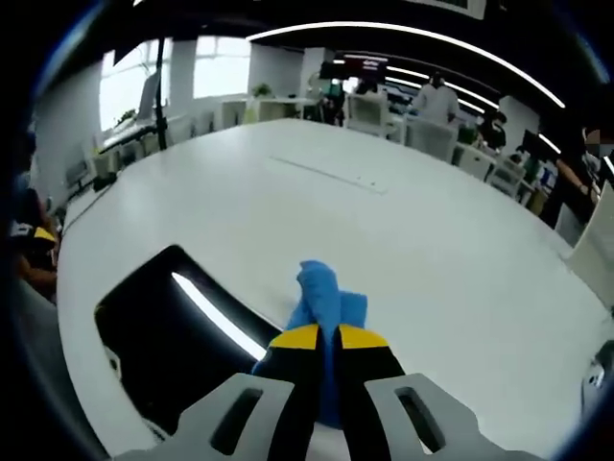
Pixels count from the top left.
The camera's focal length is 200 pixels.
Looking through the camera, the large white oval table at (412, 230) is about 0.299 m away.
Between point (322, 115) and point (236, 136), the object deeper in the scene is point (322, 115).
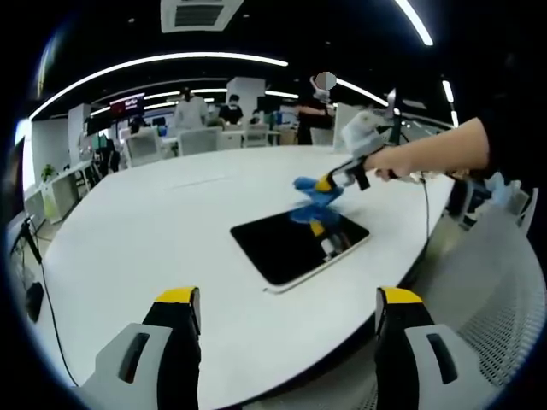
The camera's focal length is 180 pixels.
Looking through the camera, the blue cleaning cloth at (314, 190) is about 0.397 m away.
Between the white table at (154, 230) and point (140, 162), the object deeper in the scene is point (140, 162).
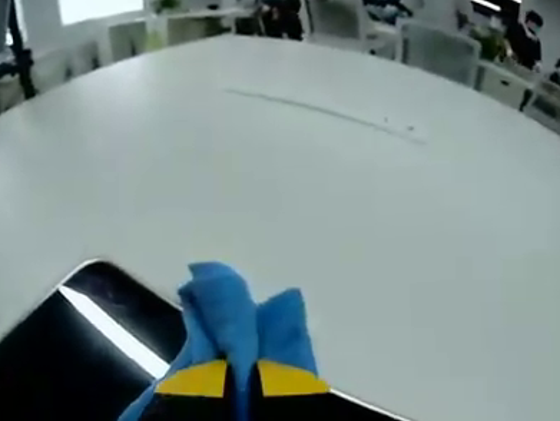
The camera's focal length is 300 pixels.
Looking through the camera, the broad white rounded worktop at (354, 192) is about 0.244 m away.
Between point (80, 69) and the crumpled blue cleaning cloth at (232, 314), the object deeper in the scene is point (80, 69).
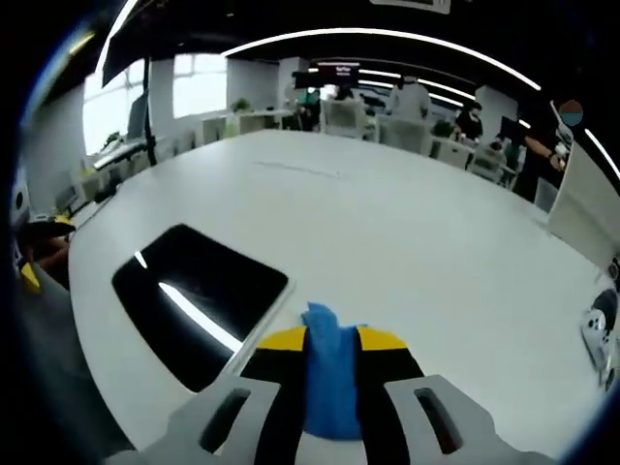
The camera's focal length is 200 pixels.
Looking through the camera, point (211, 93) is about 3.631 m away.
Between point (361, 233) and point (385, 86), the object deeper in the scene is point (385, 86).
